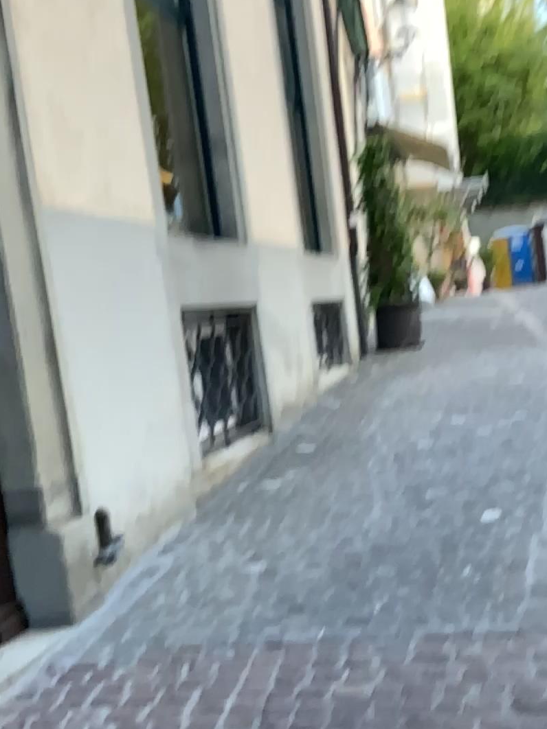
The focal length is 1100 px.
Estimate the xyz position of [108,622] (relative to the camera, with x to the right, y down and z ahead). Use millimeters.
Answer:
(-595, 934, 3962)

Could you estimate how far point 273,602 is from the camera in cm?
394

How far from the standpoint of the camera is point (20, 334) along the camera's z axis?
13.5 feet

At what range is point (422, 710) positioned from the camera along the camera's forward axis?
2.86 meters

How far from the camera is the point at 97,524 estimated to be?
14.3 feet

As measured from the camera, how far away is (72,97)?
4.63 meters

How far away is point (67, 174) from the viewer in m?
4.54

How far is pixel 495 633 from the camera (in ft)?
11.0

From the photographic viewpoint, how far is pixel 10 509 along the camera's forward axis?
4.03 m

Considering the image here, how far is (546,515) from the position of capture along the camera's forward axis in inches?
176
